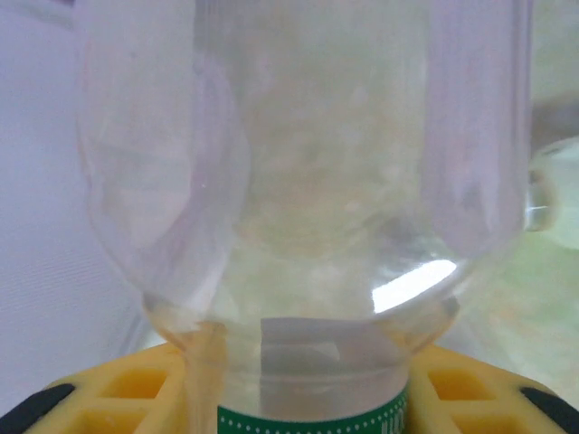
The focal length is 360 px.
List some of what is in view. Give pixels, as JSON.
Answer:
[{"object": "green-banded label", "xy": [312, 424]}]

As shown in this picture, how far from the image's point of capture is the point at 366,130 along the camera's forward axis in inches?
9.76

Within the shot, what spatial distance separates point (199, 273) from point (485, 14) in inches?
11.12

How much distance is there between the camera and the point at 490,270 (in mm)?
223

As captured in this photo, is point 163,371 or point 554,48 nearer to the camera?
point 163,371

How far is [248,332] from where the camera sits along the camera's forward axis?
0.728 ft

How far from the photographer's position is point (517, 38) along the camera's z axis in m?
0.26

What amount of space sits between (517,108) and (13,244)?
309 mm

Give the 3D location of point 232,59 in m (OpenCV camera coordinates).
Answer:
(-0.043, -0.119, 0.267)

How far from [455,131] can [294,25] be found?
14.4cm

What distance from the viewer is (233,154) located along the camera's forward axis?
250mm

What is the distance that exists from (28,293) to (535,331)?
0.27 meters

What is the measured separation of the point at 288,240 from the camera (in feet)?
0.77

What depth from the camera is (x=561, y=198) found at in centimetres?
18.0

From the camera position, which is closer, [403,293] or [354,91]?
[403,293]

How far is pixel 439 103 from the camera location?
251mm

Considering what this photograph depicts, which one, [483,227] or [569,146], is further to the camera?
[483,227]

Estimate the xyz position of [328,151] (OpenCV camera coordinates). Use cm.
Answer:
(2.7, -4.5, 24.6)
